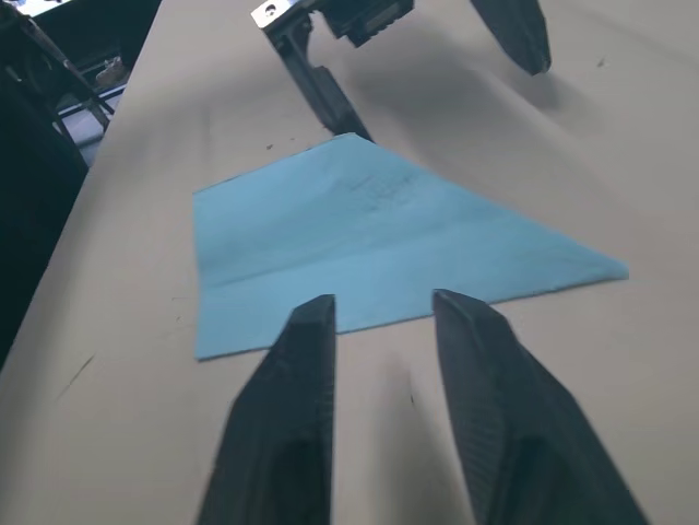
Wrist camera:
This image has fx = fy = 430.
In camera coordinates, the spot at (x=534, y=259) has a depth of 14 cm.
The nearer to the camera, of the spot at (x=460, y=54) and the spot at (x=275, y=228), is the spot at (x=275, y=228).
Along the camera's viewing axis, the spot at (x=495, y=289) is 14 cm out.
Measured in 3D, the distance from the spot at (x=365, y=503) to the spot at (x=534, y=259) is 9 cm.
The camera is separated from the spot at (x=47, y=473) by 14 cm.
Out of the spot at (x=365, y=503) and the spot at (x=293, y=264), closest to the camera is the spot at (x=365, y=503).
